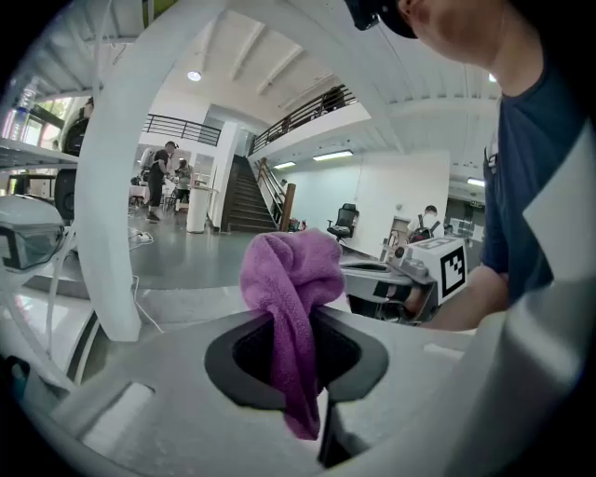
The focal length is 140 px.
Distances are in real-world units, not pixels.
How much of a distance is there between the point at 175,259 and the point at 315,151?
4252 mm

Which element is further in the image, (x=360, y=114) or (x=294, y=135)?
(x=294, y=135)

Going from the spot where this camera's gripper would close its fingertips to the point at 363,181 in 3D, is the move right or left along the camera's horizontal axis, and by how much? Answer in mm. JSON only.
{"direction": "right", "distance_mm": 1626}

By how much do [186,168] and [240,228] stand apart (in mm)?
2409

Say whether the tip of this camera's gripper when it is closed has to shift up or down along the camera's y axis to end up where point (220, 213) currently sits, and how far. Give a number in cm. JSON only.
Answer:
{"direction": "up", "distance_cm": 47.6}

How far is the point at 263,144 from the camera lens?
4.925 metres

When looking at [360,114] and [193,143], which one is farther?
[193,143]

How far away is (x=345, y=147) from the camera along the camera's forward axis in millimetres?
3192

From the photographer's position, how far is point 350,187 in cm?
336.3

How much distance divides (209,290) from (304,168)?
15.807 ft

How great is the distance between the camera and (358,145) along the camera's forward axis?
2.916m

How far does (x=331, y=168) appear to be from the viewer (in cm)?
385.6

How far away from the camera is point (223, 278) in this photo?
1.064m

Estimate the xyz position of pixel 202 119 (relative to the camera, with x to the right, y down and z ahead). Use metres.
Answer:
(-3.921, -4.919, 4.208)

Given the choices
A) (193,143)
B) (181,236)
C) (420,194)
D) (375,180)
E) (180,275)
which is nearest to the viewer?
(180,275)

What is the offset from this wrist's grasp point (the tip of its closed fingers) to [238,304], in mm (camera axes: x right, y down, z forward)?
(-457, 477, 889)

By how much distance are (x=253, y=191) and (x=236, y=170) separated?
177.4 centimetres

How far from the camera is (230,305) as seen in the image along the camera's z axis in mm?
960

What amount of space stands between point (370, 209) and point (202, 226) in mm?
3404

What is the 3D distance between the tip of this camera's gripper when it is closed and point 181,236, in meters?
2.325

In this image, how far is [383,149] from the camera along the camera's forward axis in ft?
8.717

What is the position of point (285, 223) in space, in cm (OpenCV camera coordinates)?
(-26.9, -34.4, 350.8)

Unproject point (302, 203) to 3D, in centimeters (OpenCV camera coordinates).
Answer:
(20.4, -112.6, 467.2)

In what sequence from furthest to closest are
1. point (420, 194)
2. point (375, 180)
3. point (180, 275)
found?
point (375, 180), point (420, 194), point (180, 275)

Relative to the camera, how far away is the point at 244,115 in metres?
5.083

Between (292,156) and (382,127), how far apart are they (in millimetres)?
3103

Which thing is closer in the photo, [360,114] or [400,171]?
[360,114]
